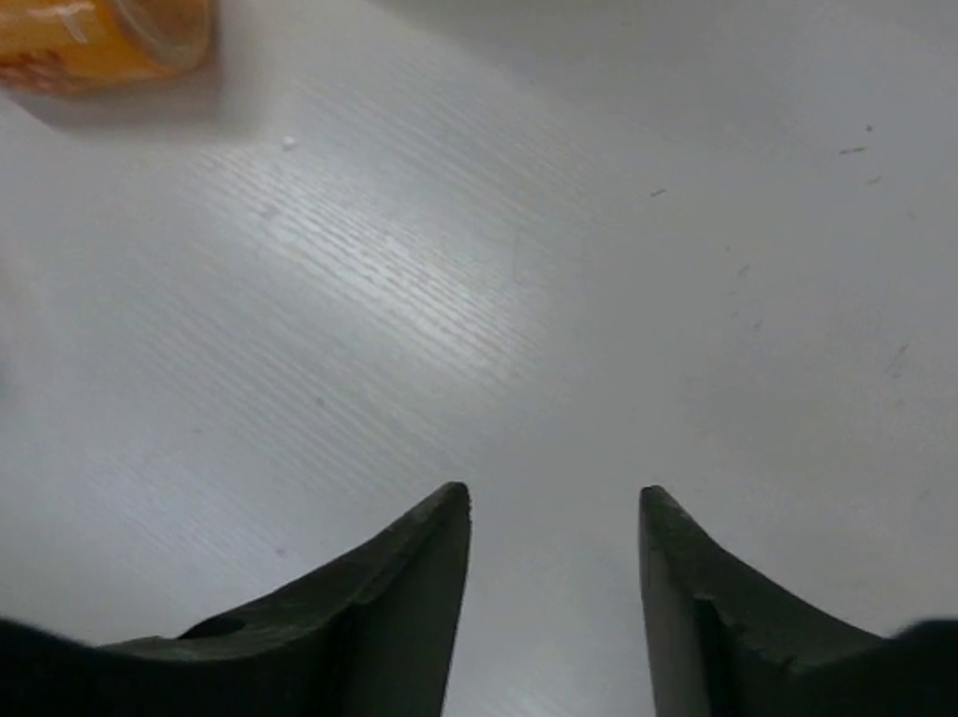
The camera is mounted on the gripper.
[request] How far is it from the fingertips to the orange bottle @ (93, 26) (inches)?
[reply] 9.5 in
